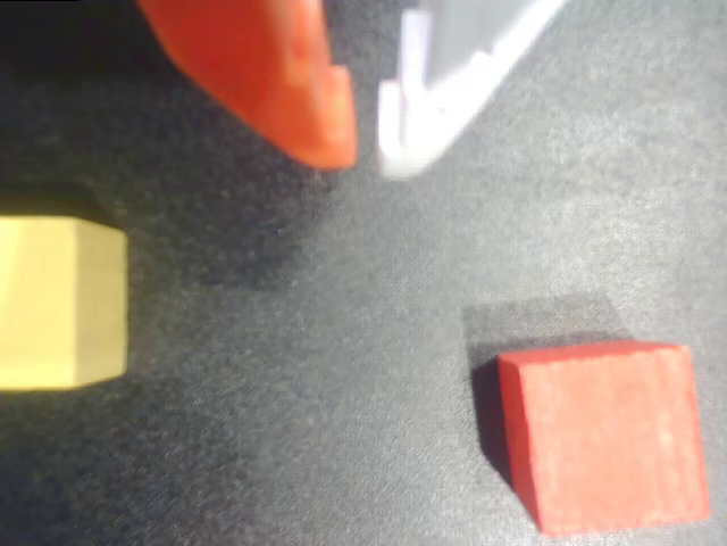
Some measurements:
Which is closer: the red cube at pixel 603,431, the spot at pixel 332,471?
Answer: the red cube at pixel 603,431
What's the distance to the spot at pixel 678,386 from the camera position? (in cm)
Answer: 11.9 cm
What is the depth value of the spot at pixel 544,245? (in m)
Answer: 0.143 m
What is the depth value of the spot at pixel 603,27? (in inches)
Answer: 5.7 in
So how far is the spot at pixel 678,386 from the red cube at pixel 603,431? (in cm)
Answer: 1.4 cm
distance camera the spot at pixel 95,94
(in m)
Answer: 0.143 m
